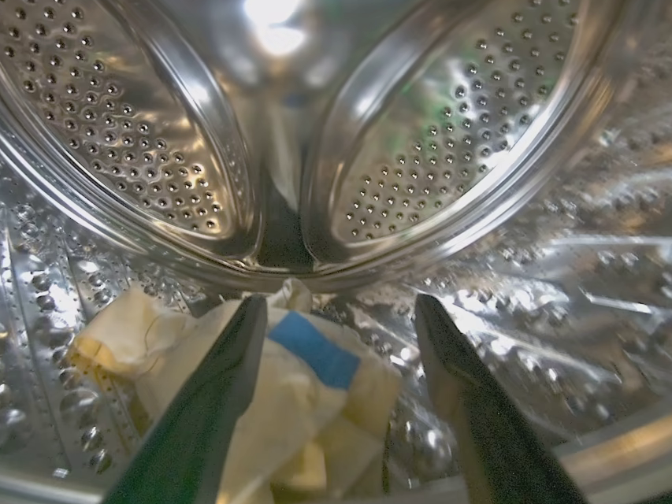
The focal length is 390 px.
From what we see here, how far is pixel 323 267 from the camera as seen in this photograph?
0.398m

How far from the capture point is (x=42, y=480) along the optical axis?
0.161 m

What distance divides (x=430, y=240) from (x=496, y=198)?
0.233 feet

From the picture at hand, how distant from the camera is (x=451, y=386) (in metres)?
0.080

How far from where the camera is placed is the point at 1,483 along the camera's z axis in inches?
5.95

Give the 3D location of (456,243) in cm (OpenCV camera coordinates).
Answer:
(11.0, -0.7, 34.9)

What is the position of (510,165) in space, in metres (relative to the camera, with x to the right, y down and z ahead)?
(0.145, -0.071, 0.314)

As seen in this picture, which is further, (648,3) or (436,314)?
(648,3)

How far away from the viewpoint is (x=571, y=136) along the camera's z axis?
0.921ft

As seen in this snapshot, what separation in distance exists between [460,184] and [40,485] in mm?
333

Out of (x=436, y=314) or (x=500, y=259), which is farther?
(x=500, y=259)

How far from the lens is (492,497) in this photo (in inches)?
2.41

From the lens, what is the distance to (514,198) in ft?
1.038

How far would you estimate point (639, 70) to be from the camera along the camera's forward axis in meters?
0.240

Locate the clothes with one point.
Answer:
(300, 410)

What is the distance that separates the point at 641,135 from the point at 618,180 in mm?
31

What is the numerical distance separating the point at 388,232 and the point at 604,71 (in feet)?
0.688

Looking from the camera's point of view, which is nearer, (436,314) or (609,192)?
(436,314)
